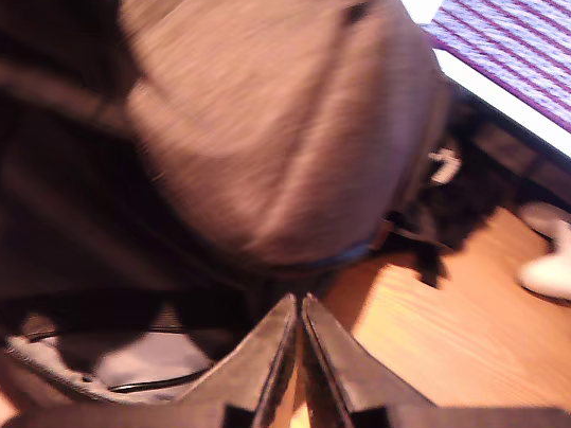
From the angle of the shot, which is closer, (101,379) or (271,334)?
(271,334)

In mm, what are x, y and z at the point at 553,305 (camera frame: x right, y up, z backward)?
(299, -102, -536)

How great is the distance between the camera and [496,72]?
0.53 m

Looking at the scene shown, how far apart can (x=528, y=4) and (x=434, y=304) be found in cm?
32.4

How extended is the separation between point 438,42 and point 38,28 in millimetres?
488

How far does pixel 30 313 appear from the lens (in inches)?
10.42

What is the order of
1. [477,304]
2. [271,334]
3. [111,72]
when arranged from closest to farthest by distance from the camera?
[271,334], [111,72], [477,304]

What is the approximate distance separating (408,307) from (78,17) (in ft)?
1.25

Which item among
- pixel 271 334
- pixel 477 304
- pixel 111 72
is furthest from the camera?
pixel 477 304

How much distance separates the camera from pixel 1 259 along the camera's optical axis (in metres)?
0.27

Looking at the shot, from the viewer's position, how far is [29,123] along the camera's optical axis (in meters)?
0.26

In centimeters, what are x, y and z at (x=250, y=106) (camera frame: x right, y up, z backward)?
(-1.5, 4.5, -20.2)

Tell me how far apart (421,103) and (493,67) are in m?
0.32

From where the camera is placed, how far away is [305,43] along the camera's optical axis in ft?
0.70

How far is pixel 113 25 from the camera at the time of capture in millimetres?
190

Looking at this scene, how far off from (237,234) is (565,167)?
1.513 feet

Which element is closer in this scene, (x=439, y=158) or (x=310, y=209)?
(x=310, y=209)

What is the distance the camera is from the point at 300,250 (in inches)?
8.88

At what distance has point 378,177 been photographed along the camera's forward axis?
0.26m

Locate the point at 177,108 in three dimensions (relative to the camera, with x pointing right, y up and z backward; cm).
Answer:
(-4.5, 4.4, -20.0)

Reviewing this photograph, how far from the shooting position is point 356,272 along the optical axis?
471mm

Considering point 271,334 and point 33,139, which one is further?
point 33,139

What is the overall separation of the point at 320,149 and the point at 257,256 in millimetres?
56
